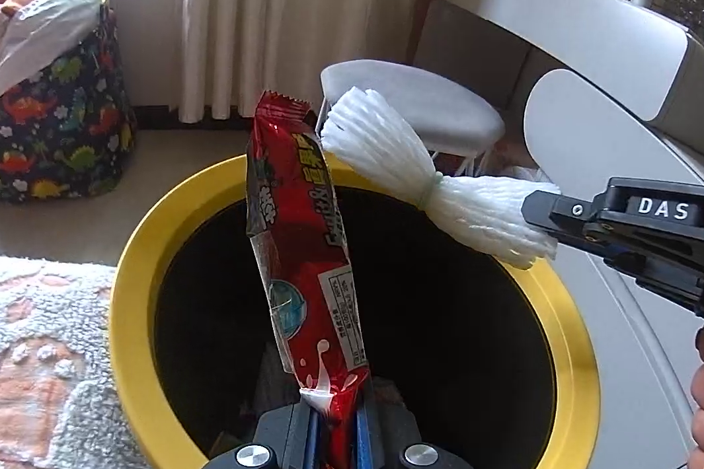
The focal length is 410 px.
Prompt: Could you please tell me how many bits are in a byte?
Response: Eight bits

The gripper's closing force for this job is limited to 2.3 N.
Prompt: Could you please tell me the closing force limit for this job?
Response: The closing force limit is 2.3 N.

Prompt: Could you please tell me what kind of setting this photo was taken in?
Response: It was taken indoors, in a room with a rug and a curtain.

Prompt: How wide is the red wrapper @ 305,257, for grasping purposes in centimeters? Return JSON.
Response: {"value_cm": 2.2}

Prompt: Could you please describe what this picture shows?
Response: A gripper holds a red snack wrapper over a round, yellow-rimmed bin, while another black gripper on the right holds a bundle of white foam netting.

